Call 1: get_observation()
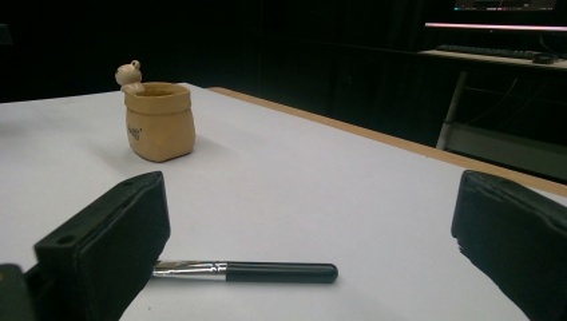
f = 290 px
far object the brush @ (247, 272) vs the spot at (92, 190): the spot at (92, 190)
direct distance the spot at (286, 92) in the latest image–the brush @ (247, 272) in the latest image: 1.552 m
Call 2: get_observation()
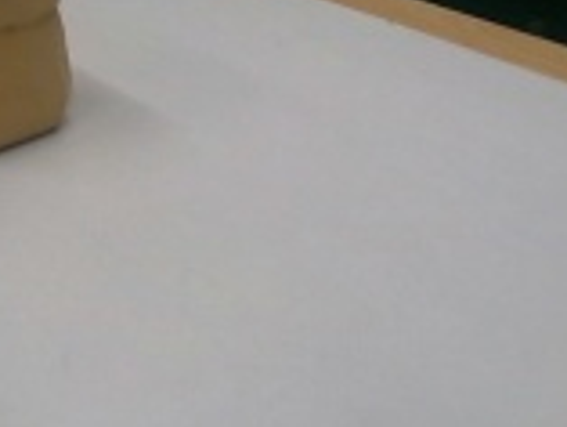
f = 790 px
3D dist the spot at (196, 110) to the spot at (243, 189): 0.072 m
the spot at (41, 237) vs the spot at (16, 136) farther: the spot at (16, 136)
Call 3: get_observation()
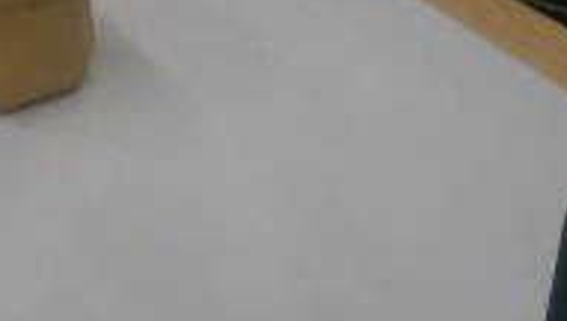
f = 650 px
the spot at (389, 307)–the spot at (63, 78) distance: 0.179 m
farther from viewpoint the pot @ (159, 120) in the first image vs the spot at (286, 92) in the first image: the spot at (286, 92) in the first image
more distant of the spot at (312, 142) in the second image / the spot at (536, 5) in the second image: the spot at (536, 5) in the second image
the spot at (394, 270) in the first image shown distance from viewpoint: 0.214 m
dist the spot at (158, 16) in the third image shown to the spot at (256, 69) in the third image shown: 0.071 m
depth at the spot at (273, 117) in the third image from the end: 0.530 m
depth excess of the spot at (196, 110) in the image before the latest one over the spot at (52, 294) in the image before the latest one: 0.116 m
